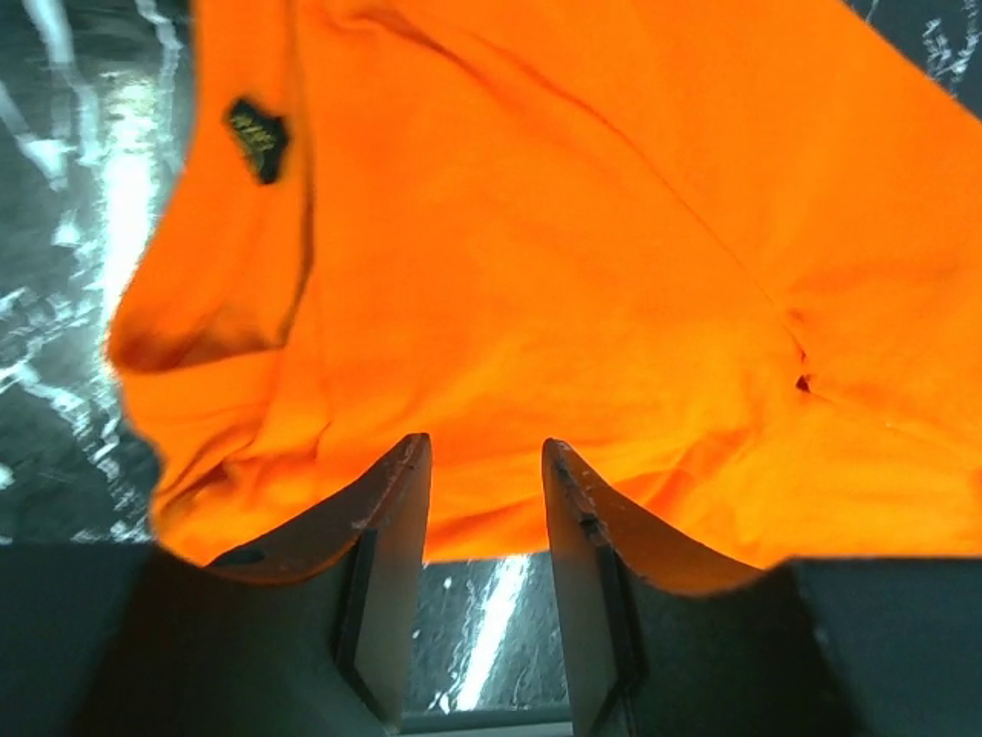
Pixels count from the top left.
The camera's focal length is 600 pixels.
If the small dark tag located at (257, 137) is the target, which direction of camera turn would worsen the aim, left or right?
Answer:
right
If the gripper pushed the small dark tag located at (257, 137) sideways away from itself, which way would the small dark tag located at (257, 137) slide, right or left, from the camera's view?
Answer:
left
